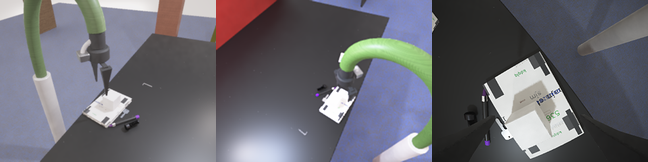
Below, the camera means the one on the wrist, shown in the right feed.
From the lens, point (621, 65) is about 39.0 inches away.
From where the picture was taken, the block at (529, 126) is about 7.2 inches away.
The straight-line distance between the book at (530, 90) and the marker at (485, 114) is 4.1 inches.
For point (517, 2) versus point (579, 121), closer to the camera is point (579, 121).
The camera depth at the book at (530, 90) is 9.1 inches.
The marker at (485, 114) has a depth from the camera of 9.4 inches.
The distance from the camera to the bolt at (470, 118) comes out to 8.9 inches.
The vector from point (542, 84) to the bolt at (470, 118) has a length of 6.2 inches.
